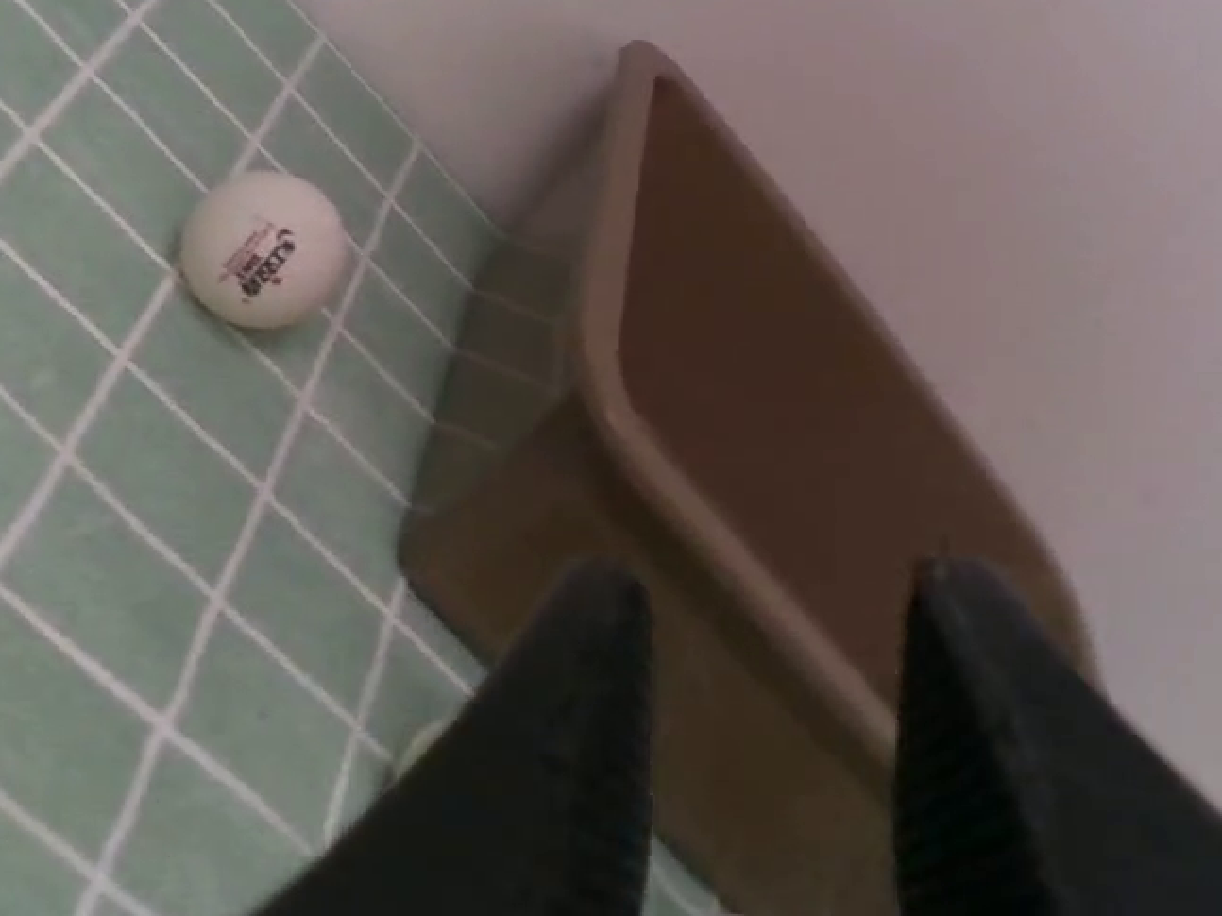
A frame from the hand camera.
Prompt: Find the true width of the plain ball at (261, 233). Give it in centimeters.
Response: 3.9 cm

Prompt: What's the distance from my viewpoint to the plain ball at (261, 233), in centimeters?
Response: 41.9 cm

